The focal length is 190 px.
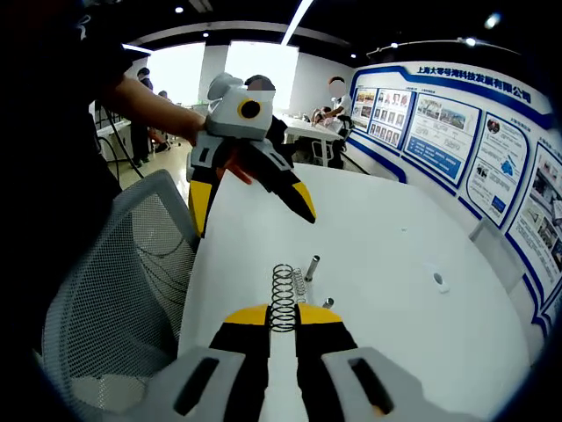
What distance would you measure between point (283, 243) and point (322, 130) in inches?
91.00

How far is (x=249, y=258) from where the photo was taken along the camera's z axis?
0.347 metres

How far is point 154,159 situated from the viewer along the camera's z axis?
265.5cm

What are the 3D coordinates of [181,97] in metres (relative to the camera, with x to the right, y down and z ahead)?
(-2.573, -3.008, 3.381)

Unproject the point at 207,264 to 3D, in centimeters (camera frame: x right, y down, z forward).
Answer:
(-14.1, 8.6, 31.5)

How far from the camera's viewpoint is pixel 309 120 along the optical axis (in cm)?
316.6

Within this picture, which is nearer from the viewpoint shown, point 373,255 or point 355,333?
point 355,333

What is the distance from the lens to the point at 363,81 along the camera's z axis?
3191mm

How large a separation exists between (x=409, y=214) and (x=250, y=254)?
647 mm

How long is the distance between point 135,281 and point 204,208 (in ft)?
0.665

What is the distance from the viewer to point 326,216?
51.4 centimetres

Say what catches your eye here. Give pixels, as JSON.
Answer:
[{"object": "mesh chair", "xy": [113, 282]}, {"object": "held spring", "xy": [283, 297]}]

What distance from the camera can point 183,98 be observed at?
3411 millimetres

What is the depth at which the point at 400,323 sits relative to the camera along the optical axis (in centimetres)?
25.9

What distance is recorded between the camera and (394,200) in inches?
28.63

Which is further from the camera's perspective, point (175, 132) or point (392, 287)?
point (392, 287)

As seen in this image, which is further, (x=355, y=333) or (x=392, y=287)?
(x=392, y=287)

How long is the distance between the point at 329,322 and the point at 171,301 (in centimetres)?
30.9
